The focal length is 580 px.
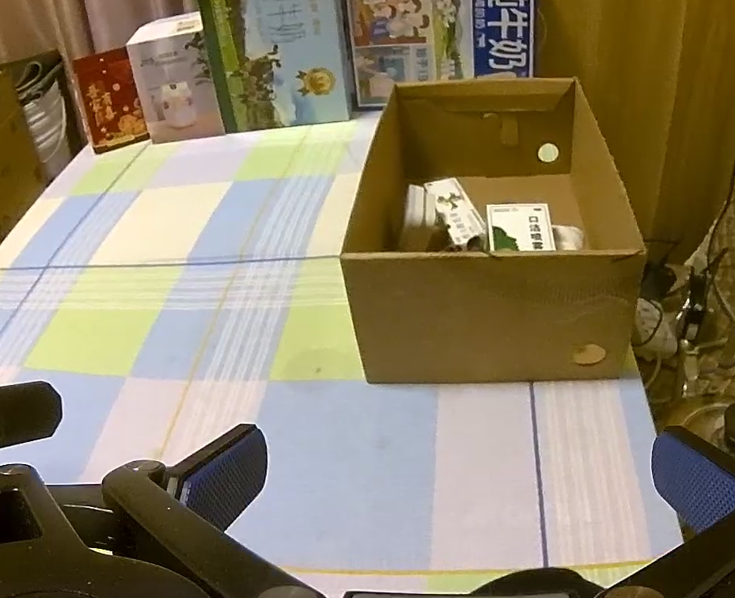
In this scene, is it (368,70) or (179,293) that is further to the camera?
(368,70)

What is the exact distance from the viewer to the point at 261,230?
70.0 cm

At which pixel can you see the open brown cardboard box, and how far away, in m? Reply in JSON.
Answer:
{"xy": [491, 295], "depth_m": 0.415}

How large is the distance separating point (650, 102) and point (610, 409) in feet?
2.429

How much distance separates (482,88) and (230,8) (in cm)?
40.6

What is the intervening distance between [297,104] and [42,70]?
126.0 cm

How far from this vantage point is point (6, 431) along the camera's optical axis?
0.526ft

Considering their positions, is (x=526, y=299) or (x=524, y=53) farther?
(x=524, y=53)

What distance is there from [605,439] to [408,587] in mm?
185

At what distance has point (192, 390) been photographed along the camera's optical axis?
52.0 cm

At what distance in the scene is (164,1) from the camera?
5.346 ft

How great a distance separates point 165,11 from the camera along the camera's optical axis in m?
1.652

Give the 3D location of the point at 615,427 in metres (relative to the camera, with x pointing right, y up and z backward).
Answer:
(0.188, -0.100, -0.421)

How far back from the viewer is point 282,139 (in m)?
0.885

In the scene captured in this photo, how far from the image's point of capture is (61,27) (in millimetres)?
1638

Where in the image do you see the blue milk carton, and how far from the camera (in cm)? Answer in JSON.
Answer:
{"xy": [442, 30], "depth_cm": 81.0}

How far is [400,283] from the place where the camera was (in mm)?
419

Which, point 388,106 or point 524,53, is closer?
point 388,106

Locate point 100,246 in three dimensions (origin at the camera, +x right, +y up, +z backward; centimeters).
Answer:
(-35.6, 6.6, -72.8)
